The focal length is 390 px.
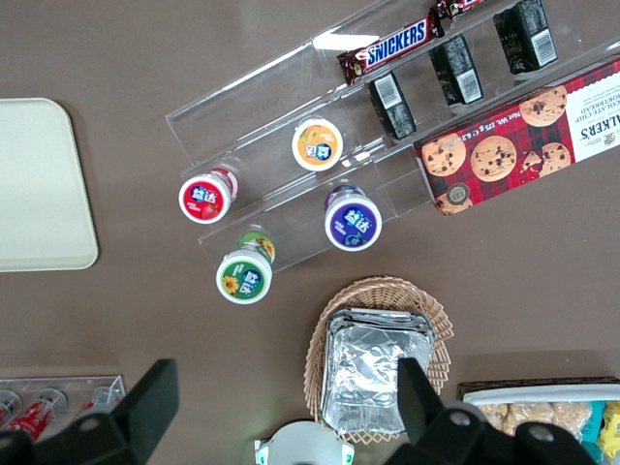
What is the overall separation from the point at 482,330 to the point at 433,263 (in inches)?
6.04

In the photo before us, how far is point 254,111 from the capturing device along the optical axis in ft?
1.79

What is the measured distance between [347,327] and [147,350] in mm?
348

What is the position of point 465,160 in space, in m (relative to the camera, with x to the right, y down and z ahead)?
(0.159, -0.074, 0.410)

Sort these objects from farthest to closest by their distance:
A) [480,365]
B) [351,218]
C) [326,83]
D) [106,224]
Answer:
[480,365] > [106,224] > [326,83] > [351,218]

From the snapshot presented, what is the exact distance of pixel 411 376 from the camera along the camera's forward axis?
12.4cm

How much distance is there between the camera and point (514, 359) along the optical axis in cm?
66.7

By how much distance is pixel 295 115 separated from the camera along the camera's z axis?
21.34 inches

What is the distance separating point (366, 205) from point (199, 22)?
14.05 inches

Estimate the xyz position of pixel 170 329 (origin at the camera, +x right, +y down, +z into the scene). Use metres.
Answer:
(-0.242, 0.168, 0.644)

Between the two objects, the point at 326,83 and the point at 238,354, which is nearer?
the point at 326,83

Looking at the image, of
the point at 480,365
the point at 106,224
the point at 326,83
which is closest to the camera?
the point at 326,83

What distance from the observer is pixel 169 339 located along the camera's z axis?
0.65 meters

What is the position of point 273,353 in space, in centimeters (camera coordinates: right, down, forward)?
(-7.2, 21.1, 65.7)

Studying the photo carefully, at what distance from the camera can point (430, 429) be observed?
0.320 ft

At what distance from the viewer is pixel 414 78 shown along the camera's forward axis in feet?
1.77

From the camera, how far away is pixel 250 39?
523 mm

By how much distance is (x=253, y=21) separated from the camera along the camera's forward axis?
0.52 m

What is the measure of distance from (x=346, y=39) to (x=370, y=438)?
0.65 meters

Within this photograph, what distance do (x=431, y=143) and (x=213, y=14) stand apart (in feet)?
1.12

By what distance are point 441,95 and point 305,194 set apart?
0.773ft

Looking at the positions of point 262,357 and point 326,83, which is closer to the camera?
point 326,83

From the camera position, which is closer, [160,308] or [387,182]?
[387,182]
